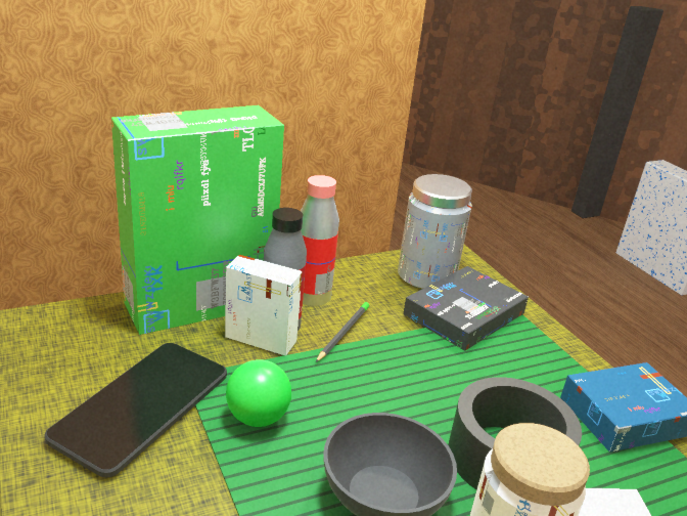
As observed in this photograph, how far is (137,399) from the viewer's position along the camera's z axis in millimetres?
606

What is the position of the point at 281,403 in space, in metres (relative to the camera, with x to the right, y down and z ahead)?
(-0.052, 0.122, 0.583)

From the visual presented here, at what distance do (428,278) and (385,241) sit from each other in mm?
338

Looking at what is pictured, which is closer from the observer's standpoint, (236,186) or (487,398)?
(487,398)

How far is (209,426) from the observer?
59.9 centimetres

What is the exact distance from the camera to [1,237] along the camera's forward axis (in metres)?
0.868

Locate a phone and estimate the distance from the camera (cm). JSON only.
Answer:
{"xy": [135, 409], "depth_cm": 59.6}

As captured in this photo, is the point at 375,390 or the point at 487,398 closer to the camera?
the point at 487,398

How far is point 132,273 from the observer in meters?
0.682

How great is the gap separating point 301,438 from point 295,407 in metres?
0.038

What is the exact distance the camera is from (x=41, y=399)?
60.8 cm

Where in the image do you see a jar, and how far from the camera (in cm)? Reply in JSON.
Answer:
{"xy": [433, 229], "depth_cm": 78.9}

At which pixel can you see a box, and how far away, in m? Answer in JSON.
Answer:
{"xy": [465, 307], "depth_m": 0.762}

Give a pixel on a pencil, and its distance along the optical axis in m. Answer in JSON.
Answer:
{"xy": [342, 331], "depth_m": 0.730}

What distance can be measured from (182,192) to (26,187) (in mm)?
319

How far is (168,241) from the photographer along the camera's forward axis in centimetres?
66.8

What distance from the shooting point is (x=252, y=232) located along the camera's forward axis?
71.2cm

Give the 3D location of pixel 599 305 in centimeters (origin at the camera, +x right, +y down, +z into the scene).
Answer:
(88.0, 16.4, 245.6)

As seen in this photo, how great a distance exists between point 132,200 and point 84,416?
0.195 meters

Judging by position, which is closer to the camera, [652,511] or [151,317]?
[652,511]

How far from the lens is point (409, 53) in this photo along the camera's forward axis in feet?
3.281
